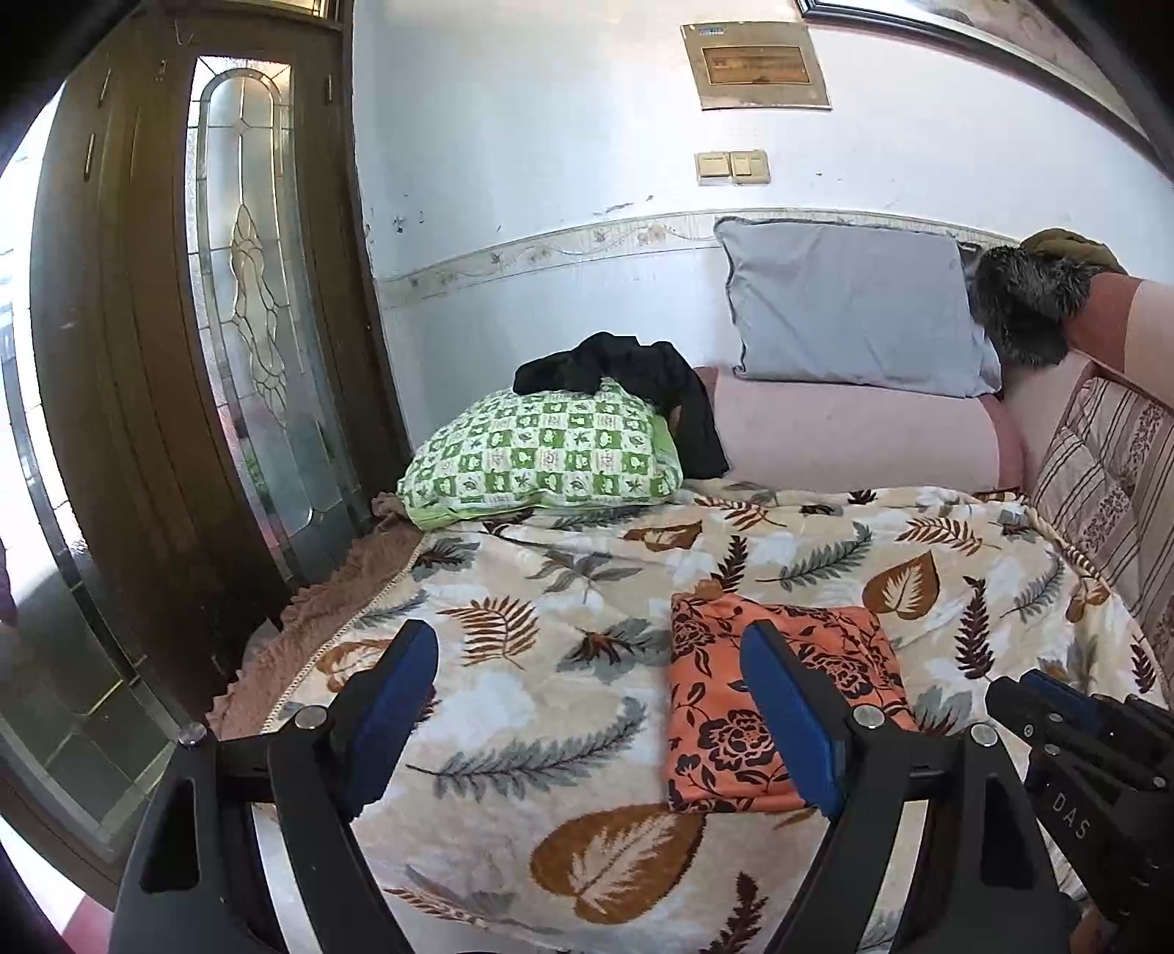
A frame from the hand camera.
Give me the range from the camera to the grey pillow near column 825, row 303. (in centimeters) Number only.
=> 77.7
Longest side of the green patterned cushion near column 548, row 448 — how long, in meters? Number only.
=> 0.512
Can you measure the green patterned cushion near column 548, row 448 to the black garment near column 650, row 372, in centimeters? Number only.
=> 27.0
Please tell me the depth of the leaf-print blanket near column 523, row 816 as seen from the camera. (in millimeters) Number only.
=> 338
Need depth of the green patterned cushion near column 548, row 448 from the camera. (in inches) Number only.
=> 30.5
